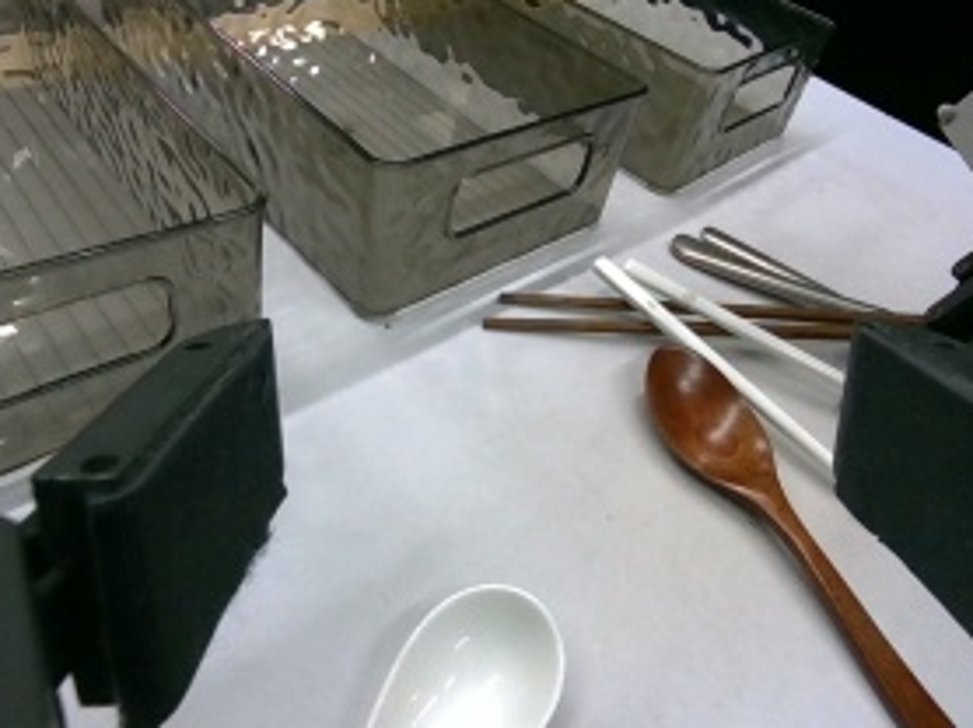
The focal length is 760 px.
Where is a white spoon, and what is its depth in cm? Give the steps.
Pixel: (477, 659)
Edges: (397, 656), (565, 656)
Size in pixels = 565 - 397 = 168 px
True size: about 4.5 cm
Depth = focal length * true size / size in pixels = 760 * 4.5 / 168 = 20.4 cm
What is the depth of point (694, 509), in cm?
27.3
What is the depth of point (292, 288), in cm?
31.8
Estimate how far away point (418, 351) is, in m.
0.306
